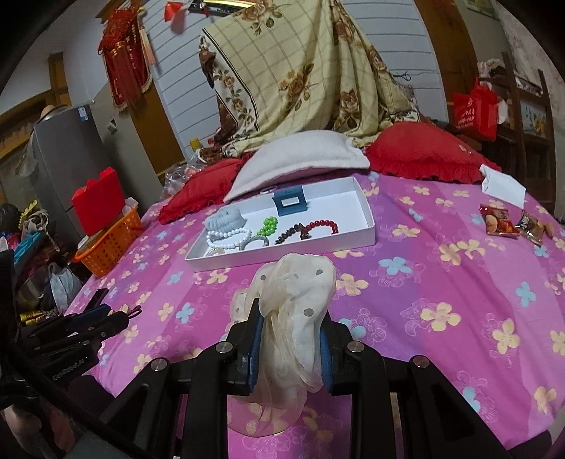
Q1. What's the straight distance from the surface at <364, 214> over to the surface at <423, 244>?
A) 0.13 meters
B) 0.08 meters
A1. A

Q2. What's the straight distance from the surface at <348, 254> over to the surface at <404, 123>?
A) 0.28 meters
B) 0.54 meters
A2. B

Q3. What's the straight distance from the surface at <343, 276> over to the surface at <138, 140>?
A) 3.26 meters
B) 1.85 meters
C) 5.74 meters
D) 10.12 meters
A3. B

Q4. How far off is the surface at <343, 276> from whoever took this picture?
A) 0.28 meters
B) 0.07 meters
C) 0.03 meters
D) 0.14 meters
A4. A

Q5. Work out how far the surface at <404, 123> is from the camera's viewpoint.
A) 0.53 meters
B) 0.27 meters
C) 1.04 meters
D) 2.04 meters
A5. A

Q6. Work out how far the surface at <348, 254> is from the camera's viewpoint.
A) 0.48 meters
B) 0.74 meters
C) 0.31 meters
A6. C

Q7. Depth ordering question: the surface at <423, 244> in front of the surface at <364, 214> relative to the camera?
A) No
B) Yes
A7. B

